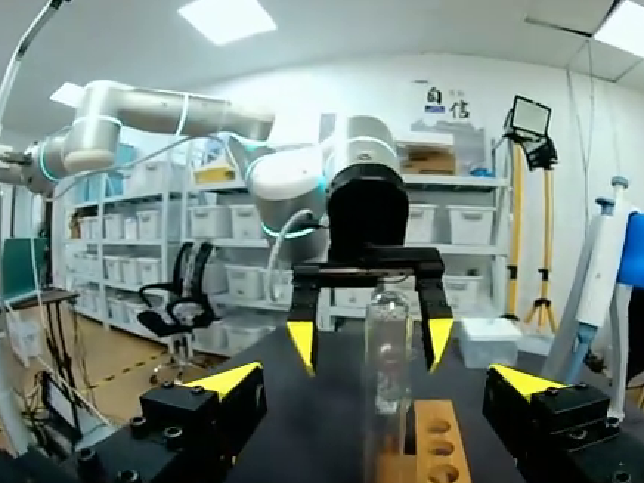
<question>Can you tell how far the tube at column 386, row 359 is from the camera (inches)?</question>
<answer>4.6 in.</answer>
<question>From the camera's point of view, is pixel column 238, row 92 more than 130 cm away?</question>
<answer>Yes.</answer>
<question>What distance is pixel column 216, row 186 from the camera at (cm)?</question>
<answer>224.0 cm.</answer>
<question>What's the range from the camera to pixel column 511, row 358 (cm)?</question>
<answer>46.0 cm.</answer>
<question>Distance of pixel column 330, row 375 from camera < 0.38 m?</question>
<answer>No.</answer>
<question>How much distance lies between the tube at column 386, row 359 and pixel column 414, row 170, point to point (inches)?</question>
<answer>73.1 in.</answer>
